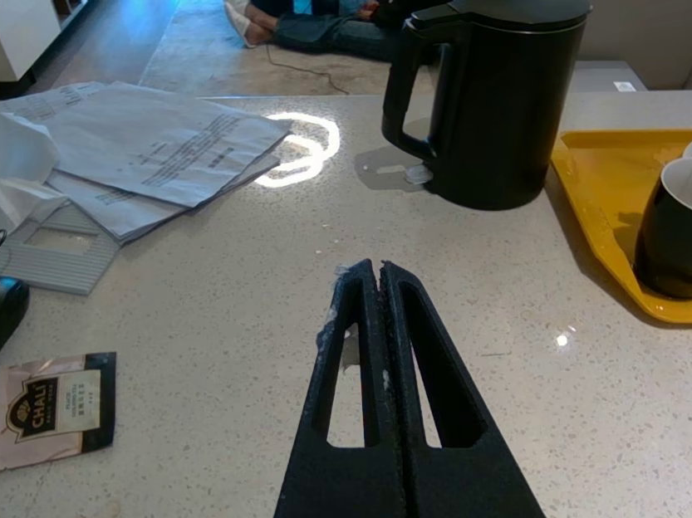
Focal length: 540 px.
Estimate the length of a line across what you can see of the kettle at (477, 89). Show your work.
Physical span ≈ 17.0 cm
Edge pixels: (391, 67), (561, 112)
Span in pixels = √((561 − 391)² + (112 − 67)²) = 176 px
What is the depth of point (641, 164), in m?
0.615
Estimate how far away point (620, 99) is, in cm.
72.3
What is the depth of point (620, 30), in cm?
197.6
